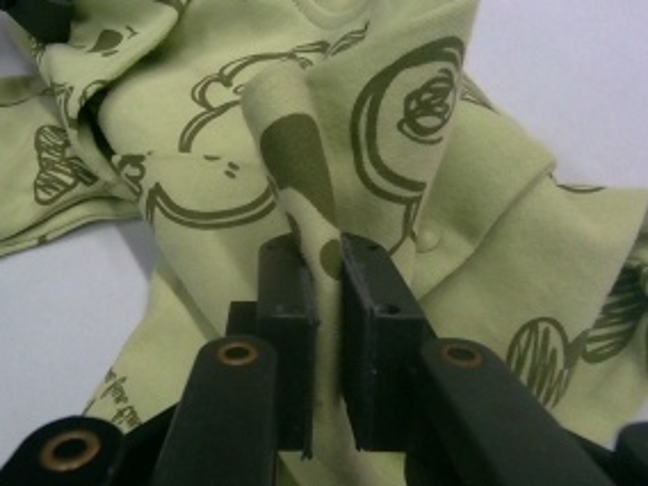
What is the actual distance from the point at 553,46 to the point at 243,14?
0.447 ft

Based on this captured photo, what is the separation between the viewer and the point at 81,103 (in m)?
0.15

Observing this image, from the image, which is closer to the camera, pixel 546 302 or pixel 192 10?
pixel 546 302

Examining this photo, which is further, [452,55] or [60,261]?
[60,261]

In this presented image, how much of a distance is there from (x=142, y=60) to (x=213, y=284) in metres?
0.10

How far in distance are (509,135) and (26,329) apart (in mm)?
153

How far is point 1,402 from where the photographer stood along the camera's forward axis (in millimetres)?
140

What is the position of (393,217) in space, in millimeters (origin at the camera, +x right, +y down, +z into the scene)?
(13, -5, 96)

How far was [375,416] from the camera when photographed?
0.245ft

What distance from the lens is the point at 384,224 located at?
96 millimetres

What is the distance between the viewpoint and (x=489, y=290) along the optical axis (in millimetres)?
103

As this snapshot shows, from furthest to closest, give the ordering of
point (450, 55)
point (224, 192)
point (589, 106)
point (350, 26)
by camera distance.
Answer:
point (589, 106), point (350, 26), point (224, 192), point (450, 55)

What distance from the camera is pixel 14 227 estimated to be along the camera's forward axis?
0.531ft

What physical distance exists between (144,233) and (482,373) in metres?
0.14

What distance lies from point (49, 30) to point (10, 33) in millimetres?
117

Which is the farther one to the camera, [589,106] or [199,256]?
[589,106]

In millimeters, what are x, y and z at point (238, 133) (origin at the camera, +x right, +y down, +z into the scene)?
(-23, -30, 133)

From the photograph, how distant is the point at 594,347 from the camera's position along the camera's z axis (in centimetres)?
12.3

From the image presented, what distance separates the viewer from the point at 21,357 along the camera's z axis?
148mm

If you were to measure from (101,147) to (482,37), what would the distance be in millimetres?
167

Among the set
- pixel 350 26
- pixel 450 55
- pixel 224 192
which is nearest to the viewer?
pixel 450 55

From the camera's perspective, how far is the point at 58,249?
0.17m

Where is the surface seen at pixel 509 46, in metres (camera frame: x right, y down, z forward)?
(0.078, -0.084, 0.220)
